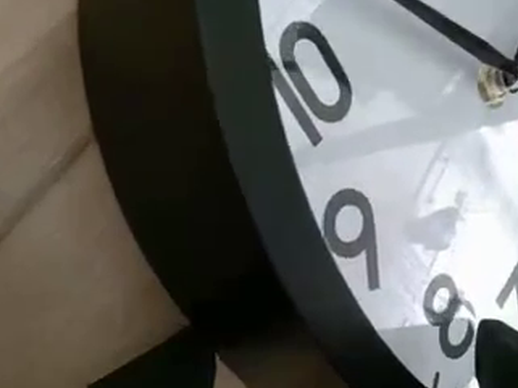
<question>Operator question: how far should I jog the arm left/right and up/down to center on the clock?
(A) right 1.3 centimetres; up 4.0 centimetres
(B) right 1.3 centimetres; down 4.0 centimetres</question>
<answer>A</answer>
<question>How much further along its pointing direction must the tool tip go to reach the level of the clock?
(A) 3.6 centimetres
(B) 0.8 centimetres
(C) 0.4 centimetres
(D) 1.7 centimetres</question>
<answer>A</answer>
